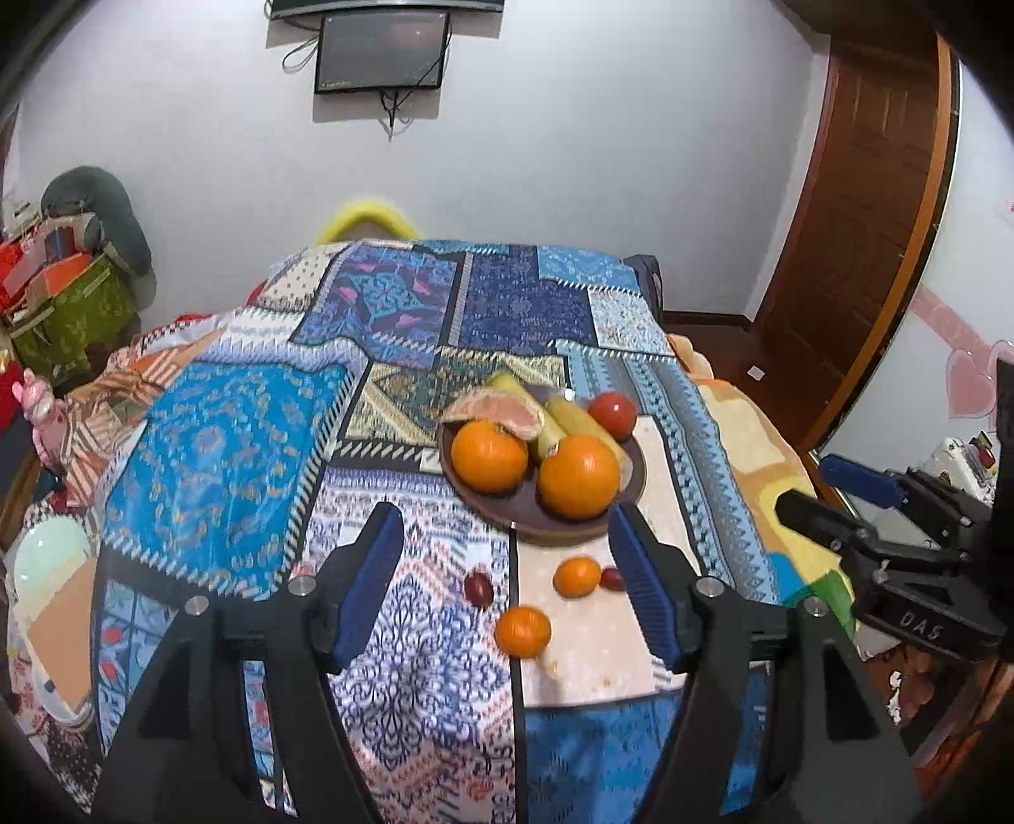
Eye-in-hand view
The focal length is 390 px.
When the small orange at (487, 456) and the red tomato are compared by distance to the camera, the closer is the small orange.
From the look of it, the dark plate is 12.1 in from the camera.
The small orange at (487, 456) is approximately 2.5 in in width.
